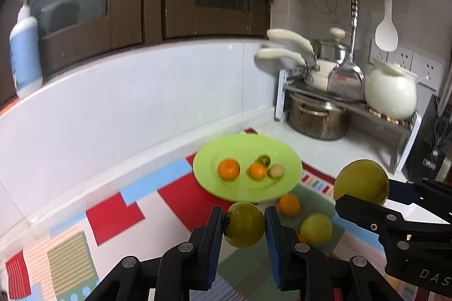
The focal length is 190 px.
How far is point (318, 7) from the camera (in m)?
0.411
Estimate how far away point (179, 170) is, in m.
0.384
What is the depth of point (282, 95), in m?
0.540
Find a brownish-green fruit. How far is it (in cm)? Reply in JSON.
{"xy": [363, 179], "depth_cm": 12.2}
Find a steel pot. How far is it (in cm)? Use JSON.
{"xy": [316, 118], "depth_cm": 47.8}
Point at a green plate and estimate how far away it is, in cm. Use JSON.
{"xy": [243, 148], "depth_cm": 44.9}
